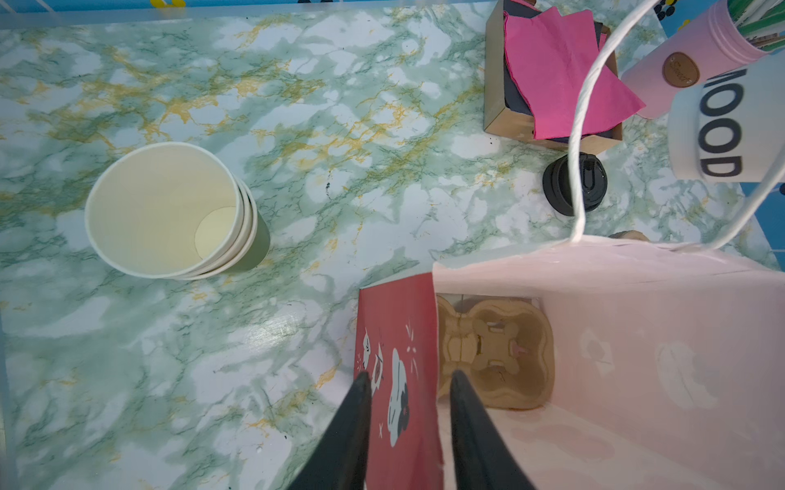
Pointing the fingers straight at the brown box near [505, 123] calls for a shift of 15 cm to the right and 3 cm up.
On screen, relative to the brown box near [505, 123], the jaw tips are lower.
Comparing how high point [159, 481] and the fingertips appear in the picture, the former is lower.
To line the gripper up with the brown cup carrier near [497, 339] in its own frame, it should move 11 cm to the right and 18 cm down.
